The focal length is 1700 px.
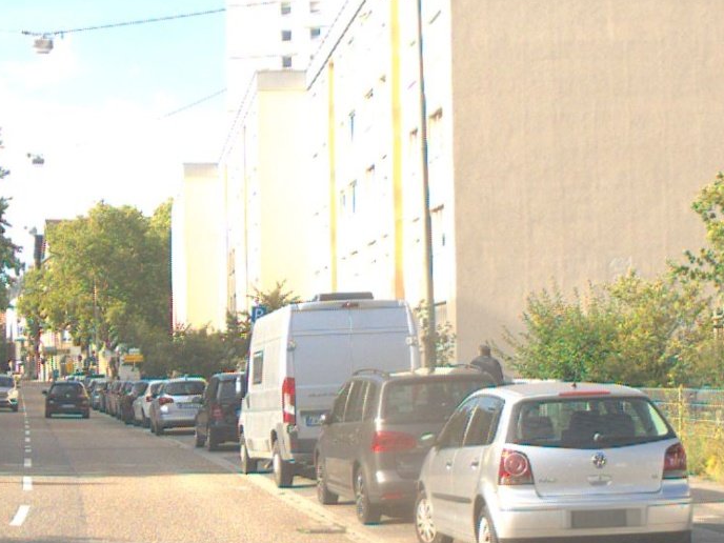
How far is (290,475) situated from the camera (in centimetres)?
2425

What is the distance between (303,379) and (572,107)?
90.2 feet

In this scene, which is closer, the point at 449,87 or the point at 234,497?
the point at 234,497

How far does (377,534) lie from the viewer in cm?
1743

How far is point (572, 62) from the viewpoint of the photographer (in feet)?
163

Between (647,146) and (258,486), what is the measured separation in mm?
28032

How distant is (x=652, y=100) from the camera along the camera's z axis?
50055mm

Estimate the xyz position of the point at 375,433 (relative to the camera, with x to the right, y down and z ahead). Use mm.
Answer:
(140, 1669, 18365)

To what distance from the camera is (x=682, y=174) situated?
50047mm

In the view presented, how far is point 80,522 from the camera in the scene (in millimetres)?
18192

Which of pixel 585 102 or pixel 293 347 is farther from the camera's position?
pixel 585 102

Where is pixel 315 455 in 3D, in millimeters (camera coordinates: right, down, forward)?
(-645, 2432, 23600)

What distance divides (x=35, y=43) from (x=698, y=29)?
20.5 meters

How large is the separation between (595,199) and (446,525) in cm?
3525

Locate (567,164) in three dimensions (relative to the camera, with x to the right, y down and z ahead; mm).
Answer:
(5880, -2885, 49670)

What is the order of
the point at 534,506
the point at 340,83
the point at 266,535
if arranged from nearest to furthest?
1. the point at 534,506
2. the point at 266,535
3. the point at 340,83

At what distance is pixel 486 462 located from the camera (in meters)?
13.1

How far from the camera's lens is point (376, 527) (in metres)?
18.1

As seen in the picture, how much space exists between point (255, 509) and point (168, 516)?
1.37 meters

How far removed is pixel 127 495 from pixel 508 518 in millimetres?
10706

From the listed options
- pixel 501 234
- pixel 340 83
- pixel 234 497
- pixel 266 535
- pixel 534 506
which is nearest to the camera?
pixel 534 506

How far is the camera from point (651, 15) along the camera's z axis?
5021cm

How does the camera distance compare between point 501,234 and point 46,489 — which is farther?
point 501,234
